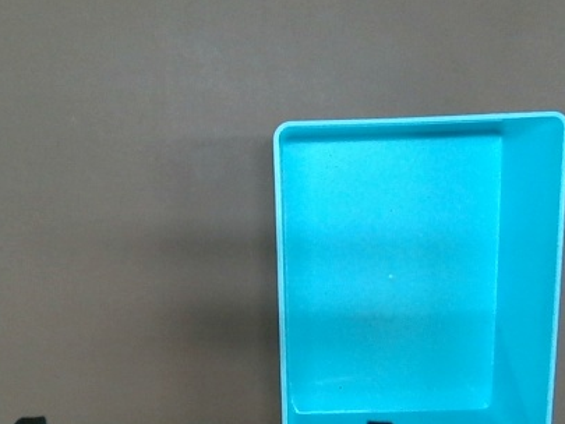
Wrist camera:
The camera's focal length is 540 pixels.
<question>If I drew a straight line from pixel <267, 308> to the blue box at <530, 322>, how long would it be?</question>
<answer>25.3 cm</answer>
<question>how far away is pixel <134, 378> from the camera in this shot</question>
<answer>57.1 cm</answer>
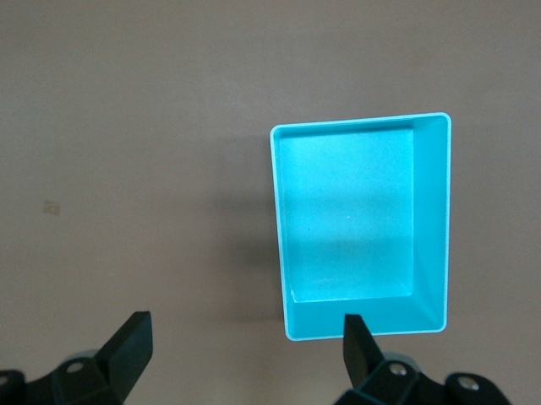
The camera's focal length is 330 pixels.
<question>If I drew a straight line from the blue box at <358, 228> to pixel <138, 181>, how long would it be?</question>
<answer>38.6 cm</answer>
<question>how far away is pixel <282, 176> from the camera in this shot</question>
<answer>54.9 cm</answer>
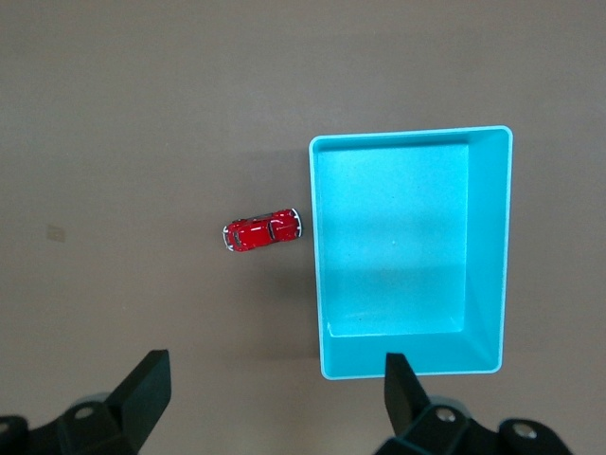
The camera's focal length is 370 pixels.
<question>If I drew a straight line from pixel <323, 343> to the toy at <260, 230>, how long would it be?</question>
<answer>17.9 cm</answer>
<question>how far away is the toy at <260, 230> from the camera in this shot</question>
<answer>51.9 cm</answer>
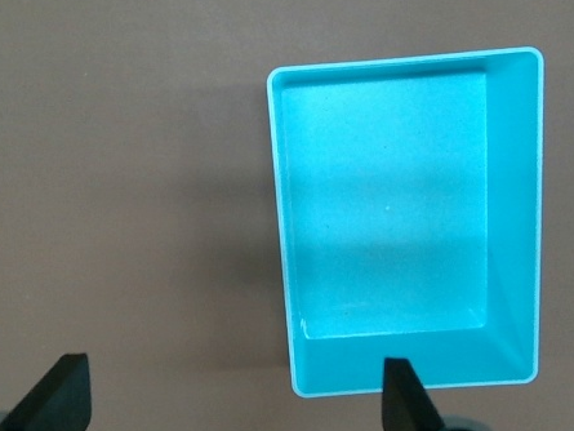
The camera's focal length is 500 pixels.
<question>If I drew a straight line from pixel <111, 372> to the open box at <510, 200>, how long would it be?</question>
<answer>49.4 cm</answer>
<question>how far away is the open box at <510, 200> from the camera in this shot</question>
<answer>50.6 cm</answer>
